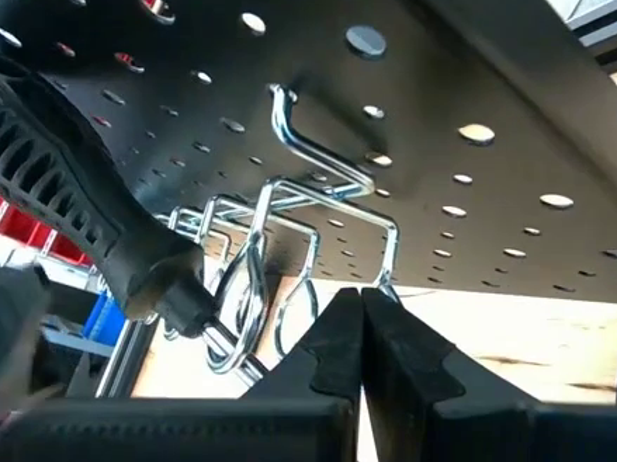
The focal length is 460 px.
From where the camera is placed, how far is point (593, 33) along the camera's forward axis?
0.589ft

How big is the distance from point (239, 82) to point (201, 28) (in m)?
0.013

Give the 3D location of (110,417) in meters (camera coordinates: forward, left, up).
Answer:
(0.034, 0.015, -0.014)

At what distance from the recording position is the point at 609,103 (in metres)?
0.073

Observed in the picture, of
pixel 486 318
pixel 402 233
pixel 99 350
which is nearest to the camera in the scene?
pixel 402 233

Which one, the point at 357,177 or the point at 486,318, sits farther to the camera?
the point at 486,318

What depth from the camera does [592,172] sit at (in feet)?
0.250

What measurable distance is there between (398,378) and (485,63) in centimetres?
4.8

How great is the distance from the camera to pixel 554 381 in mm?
153

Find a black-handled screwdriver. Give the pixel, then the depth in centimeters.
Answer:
(62,181), 11.0 centimeters

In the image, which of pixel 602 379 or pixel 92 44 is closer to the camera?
pixel 92 44

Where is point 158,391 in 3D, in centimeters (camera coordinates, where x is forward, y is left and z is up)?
(48.0, 15.8, -16.8)

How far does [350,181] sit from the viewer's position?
109mm

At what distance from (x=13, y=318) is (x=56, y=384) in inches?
2.76

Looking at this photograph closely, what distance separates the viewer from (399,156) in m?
0.092

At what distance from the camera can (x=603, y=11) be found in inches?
6.97

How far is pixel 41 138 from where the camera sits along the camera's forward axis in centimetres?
10.8

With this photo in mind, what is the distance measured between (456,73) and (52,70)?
0.092 meters
